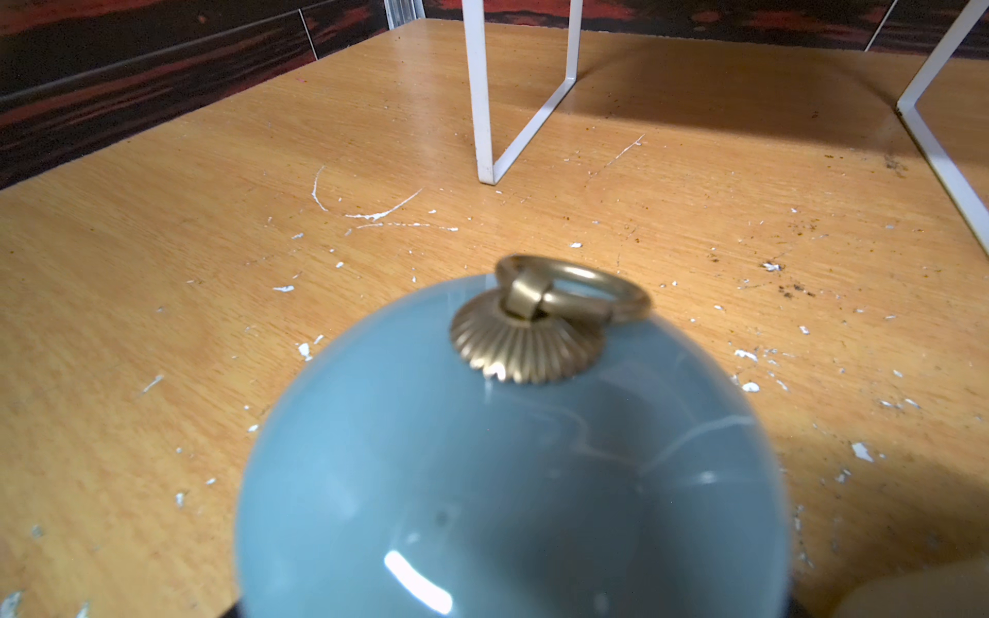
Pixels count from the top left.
Input: How far is the blue canister laterally from where the fingertips are? (Unit: millimeters)
Output: Left 33 mm
